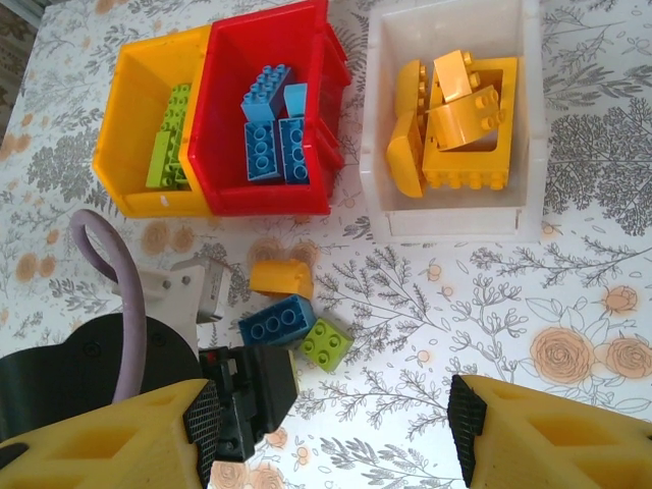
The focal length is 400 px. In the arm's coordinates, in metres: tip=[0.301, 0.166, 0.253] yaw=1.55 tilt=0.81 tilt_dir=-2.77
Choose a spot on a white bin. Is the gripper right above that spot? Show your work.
White bin: at (458, 219)
Spot straight below the gripper: (446, 371)
Gap right in the image ≈ 0.024 m
Gap up in the image ≈ 0.106 m
Image right, in the arm's axes = (cos(yaw), sin(yaw)) = (cos(1.55), sin(1.55)) = (0.021, 1.000)
Image up, in the arm's axes = (-sin(yaw), cos(yaw)) = (-1.000, 0.021)
Move = gap right · image right + gap up · image up = 0.024 · (0.021, 1.000) + 0.106 · (-1.000, 0.021) = (-0.105, 0.026) m
Goal = tip + move = (0.301, 0.166) + (-0.105, 0.026) = (0.196, 0.192) m
Length of the move = √((-0.105)² + 0.026²) = 0.108 m
Lined up (within 0.02 m)? 0.108 ≥ 0.02, so no
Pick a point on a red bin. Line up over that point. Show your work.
Red bin: at (271, 194)
Spot straight below the gripper: (446, 371)
Gap right in the image ≈ -0.129 m
Gap up in the image ≈ 0.150 m
Image right, in the arm's axes = (cos(yaw), sin(yaw)) = (cos(1.55), sin(1.55)) = (0.021, 1.000)
Image up, in the arm's axes = (-sin(yaw), cos(yaw)) = (-1.000, 0.021)
Move = gap right · image right + gap up · image up = -0.129 · (0.021, 1.000) + 0.150 · (-1.000, 0.021) = (-0.153, -0.126) m
Goal = tip + move = (0.301, 0.166) + (-0.153, -0.126) = (0.148, 0.040) m
Length of the move = √((-0.153)² + (-0.126)²) = 0.198 m
Lined up before the move (within 0.02 m)? 0.198 ≥ 0.02, so no
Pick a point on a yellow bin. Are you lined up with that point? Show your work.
Yellow bin: at (127, 132)
Spot straight below the gripper: (446, 371)
Gap right in the image ≈ -0.298 m
Gap up in the image ≈ 0.246 m
Image right, in the arm's axes = (cos(yaw), sin(yaw)) = (cos(1.55), sin(1.55)) = (0.021, 1.000)
Image up, in the arm's axes = (-sin(yaw), cos(yaw)) = (-1.000, 0.021)
Move = gap right · image right + gap up · image up = -0.298 · (0.021, 1.000) + 0.246 · (-1.000, 0.021) = (-0.252, -0.293) m
Goal = tip + move = (0.301, 0.166) + (-0.252, -0.293) = (0.049, -0.127) m
Length of the move = √((-0.252)² + (-0.293)²) = 0.386 m
Lined up (within 0.02 m)? 0.386 ≥ 0.02, so no
